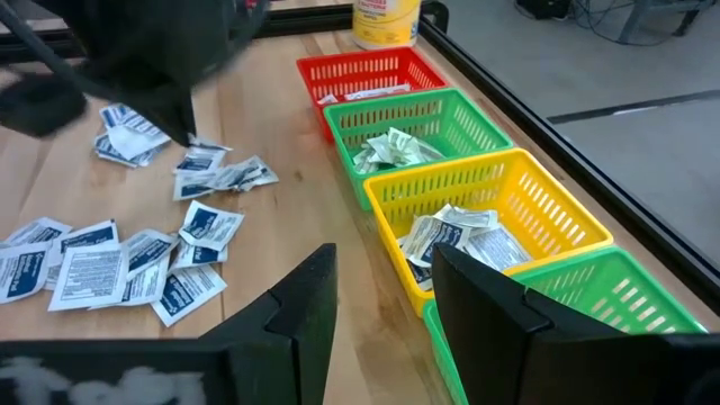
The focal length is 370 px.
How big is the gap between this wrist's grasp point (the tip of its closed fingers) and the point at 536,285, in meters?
0.178

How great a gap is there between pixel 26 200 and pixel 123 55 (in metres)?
0.227

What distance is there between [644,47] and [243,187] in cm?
354.3

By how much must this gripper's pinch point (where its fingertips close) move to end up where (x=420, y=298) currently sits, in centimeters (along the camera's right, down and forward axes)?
(2.7, 4.0, 11.1)

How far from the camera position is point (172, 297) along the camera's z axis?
276mm

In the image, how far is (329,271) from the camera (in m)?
0.088

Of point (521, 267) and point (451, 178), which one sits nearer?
point (521, 267)

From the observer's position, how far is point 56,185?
363 millimetres

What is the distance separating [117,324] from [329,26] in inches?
22.76

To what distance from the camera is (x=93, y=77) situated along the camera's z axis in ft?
0.742

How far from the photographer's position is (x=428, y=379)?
0.241 meters

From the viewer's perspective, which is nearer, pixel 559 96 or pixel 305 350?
pixel 305 350

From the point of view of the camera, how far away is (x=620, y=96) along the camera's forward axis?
2.252m

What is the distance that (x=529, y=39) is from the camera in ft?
9.379

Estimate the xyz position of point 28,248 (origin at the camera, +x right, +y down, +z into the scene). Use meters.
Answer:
(-0.274, 0.039, 0.301)

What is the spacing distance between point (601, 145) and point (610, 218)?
6.196ft

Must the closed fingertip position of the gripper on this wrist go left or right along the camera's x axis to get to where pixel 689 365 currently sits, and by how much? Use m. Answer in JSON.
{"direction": "right", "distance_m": 0.023}

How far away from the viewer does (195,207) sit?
334 mm

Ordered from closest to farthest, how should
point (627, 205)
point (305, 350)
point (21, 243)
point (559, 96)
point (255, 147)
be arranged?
point (305, 350) < point (21, 243) < point (627, 205) < point (255, 147) < point (559, 96)

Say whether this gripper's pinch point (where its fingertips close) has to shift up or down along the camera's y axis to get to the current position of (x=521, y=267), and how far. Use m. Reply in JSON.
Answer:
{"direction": "down", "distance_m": 0.024}

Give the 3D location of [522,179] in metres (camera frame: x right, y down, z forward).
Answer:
(0.145, -0.020, 0.322)

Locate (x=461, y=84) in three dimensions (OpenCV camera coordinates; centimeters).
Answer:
(14.8, -16.7, 52.2)

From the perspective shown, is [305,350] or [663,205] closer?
[305,350]

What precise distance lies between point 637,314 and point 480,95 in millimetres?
346

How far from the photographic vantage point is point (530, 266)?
236mm

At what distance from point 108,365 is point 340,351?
0.235m

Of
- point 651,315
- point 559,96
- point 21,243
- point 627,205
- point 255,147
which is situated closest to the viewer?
point 651,315
